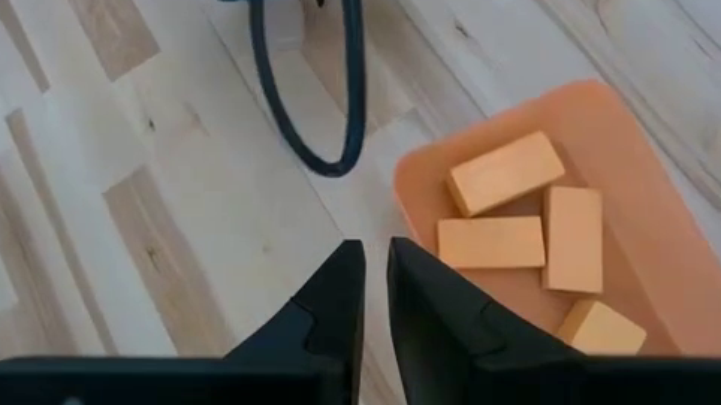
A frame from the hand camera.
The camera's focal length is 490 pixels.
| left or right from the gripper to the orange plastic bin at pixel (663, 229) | Right |
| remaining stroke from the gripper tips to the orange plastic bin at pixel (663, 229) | 168 millimeters |
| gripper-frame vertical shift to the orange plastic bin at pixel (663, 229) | 76 millimeters down |
